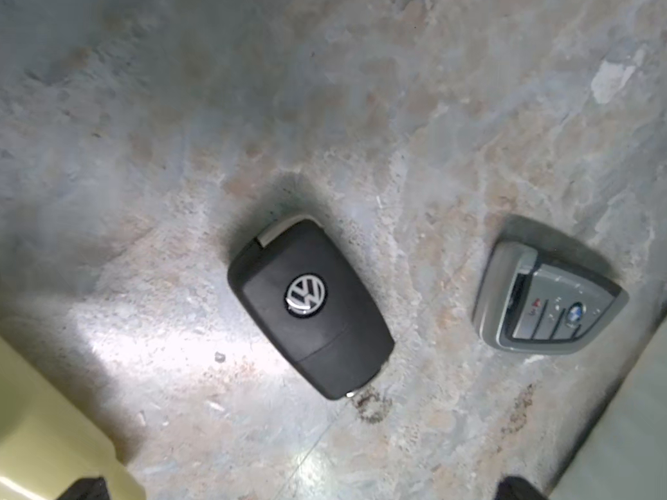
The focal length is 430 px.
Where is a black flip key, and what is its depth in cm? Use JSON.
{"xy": [293, 281], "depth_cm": 12.6}
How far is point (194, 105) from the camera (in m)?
0.116
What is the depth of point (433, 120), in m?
0.140
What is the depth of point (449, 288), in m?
0.168
